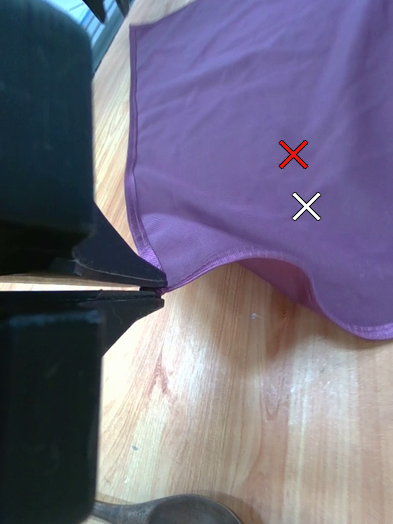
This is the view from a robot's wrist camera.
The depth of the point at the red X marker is 24.8 centimetres.
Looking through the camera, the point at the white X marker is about 21.6 centimetres away.
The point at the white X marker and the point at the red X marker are 5.2 centimetres apart.
